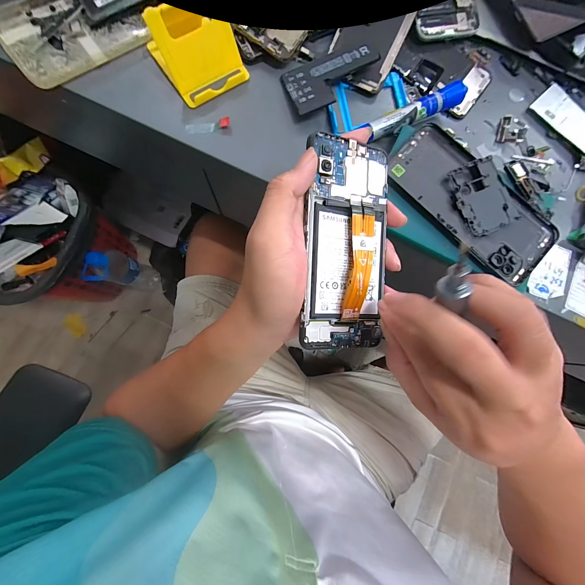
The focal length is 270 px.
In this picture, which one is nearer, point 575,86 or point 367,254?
point 367,254

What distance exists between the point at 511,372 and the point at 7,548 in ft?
0.901

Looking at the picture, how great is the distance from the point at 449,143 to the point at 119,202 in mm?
871

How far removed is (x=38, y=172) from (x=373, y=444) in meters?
0.896

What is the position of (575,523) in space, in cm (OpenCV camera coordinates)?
(22.0, 18.0, 21.0)

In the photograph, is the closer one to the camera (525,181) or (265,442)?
(525,181)

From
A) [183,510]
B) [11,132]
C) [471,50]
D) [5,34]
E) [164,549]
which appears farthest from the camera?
[11,132]

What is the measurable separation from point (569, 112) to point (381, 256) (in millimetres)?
292

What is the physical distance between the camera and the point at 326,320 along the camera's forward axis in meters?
0.202

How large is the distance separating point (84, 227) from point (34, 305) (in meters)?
0.535

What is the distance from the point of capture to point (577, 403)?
0.725m

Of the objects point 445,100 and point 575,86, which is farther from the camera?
point 575,86

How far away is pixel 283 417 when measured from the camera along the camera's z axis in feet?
1.214

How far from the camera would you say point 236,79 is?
10.63 inches

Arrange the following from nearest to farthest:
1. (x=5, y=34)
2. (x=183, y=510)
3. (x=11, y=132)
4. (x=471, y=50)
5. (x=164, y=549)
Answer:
(x=164, y=549) → (x=183, y=510) → (x=5, y=34) → (x=471, y=50) → (x=11, y=132)

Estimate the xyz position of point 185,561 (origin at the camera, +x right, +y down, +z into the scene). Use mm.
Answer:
(-67, 169, 170)

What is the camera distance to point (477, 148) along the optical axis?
0.940 feet

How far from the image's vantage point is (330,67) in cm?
27.1

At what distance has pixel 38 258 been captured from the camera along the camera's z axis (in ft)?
1.985

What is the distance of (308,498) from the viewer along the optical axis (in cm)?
29.3

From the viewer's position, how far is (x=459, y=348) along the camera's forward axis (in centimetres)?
13.4

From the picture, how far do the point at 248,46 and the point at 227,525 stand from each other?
0.431 metres

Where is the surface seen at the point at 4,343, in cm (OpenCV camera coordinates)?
(-94.1, 16.7, 88.2)
